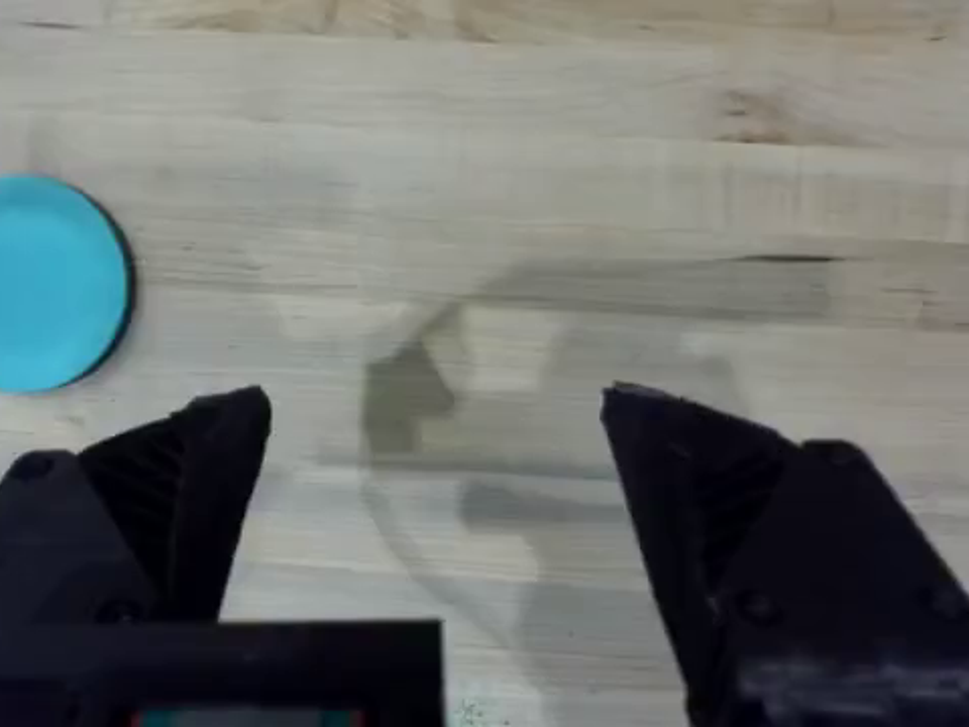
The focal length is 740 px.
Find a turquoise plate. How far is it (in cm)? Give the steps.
Pixel: (25, 279)
Opposite edges: (24, 174), (24, 392)
Apparent span = 392 - 174 = 218 px
Physical span ≈ 11.5 cm
Depth = focal length * physical span / apparent span = 740 * 11.5 / 218 = 39.0 cm
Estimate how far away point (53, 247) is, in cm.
39.1
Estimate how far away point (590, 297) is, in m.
0.383
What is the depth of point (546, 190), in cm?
38.2
